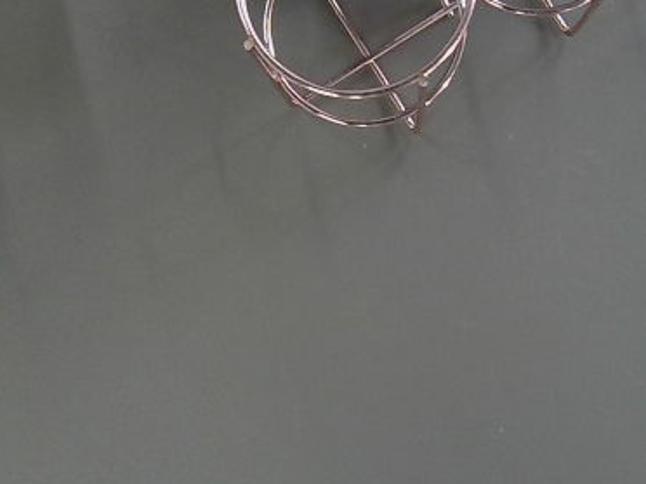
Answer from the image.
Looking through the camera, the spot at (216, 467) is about 40.9 centimeters away.
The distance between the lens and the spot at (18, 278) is 42.3 centimeters.
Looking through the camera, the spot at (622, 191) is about 39.2 centimeters away.
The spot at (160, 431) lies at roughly 41.3 centimeters from the camera.
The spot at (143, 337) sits 41.5 centimeters from the camera.
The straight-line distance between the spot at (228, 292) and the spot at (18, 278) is 10.9 centimeters.
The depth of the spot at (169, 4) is 41.9 centimeters.
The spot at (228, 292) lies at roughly 41.1 centimeters from the camera.
